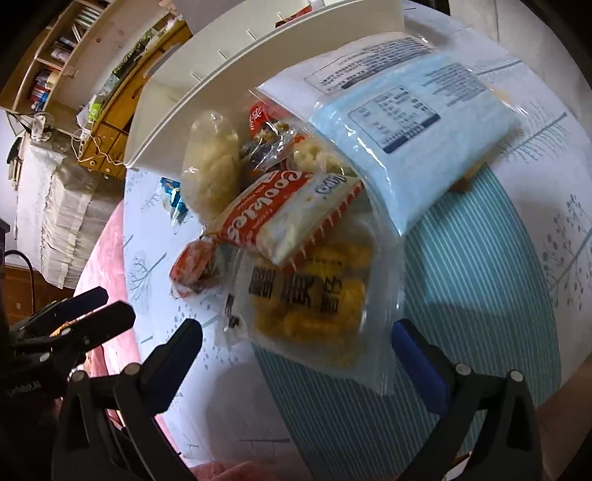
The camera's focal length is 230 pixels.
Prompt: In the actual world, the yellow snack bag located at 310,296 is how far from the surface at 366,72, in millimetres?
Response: 147

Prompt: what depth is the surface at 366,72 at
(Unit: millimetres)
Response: 106

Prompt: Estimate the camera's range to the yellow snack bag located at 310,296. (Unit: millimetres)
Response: 124

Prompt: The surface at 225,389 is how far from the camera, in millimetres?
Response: 188

